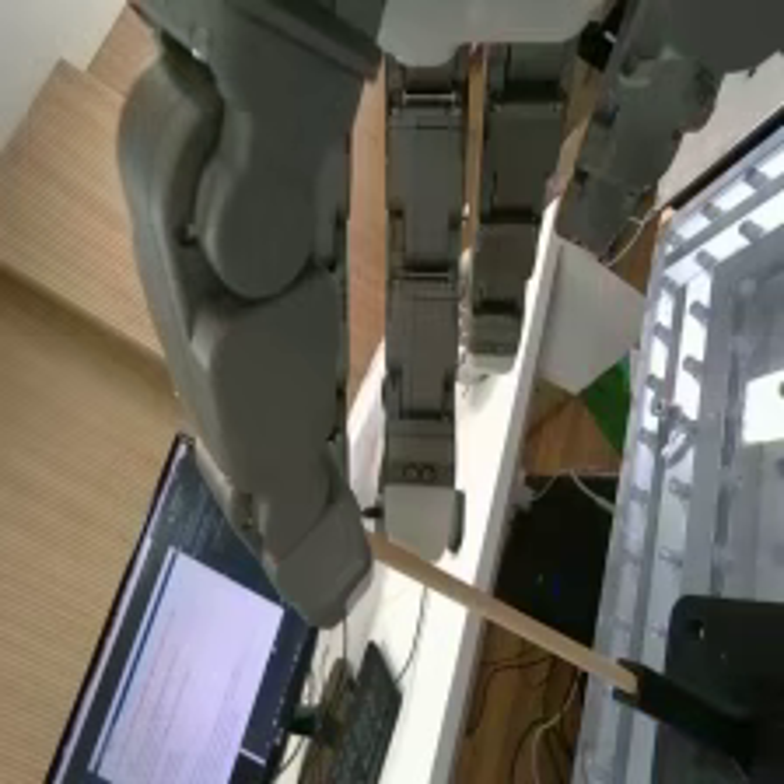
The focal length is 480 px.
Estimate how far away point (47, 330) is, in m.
2.35
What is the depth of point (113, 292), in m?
2.30
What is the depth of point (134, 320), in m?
2.31
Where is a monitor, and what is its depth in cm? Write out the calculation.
Pixel: (183, 666)
Endpoints: (113, 608), (303, 681)
Size in the image = √((303 - 113)² + (681 - 608)²) = 204 px
Physical size ≈ 32.5 cm
Depth = focal length · physical size / size in the image = 480 · 32.5 / 204 = 76.5 cm
